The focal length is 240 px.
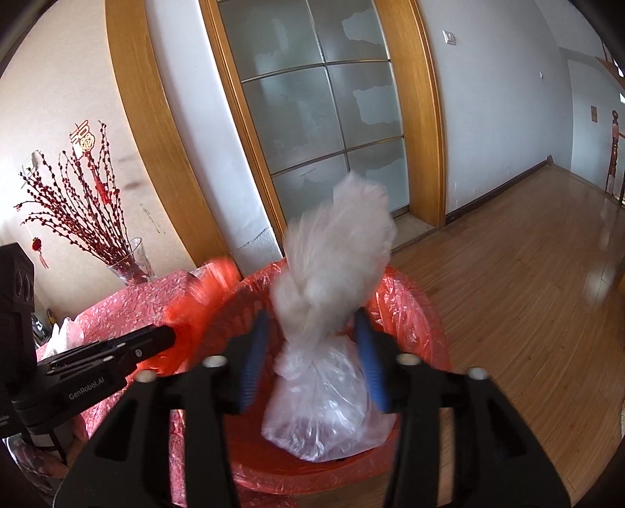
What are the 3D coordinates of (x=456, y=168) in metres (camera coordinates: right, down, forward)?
(0.887, -0.526, 1.226)

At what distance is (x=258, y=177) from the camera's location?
2.774 ft

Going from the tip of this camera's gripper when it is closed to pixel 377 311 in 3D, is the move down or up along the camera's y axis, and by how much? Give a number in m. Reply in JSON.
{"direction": "down", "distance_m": 0.035}

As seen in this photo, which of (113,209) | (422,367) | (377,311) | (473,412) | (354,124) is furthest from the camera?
(354,124)

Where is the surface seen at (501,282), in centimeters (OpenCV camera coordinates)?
(98.0, 14.6, 95.4)

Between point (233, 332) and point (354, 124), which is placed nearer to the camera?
point (233, 332)

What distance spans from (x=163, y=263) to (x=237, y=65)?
3.148 ft

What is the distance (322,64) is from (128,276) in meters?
1.252

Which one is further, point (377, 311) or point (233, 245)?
point (233, 245)

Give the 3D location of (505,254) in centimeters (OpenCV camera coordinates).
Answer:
(113.5, 0.3, 108.0)

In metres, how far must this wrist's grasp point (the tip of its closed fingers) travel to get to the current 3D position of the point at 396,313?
0.162

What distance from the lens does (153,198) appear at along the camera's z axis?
73.4 centimetres

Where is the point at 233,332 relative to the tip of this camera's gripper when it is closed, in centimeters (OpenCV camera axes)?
(-10.5, 6.8, 16.9)

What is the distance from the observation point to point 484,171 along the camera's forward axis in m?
1.345

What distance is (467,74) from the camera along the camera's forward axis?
91.1cm

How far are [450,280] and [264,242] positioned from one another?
0.925m

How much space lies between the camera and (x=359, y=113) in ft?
3.816

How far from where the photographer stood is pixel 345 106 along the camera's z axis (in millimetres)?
1122

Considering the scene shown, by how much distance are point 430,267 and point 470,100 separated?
42.53 inches

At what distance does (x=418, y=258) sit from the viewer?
1.257 m

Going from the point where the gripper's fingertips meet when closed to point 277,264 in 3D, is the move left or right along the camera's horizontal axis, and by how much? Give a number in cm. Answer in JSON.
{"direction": "left", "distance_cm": 4.7}

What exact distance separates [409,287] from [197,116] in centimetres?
82.8

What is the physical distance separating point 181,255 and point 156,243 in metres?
0.120

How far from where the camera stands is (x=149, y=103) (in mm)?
553

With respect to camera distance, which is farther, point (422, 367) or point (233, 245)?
point (233, 245)

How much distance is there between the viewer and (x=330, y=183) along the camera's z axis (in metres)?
1.322

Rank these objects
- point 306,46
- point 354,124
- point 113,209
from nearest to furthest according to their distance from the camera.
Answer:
point 113,209 → point 306,46 → point 354,124
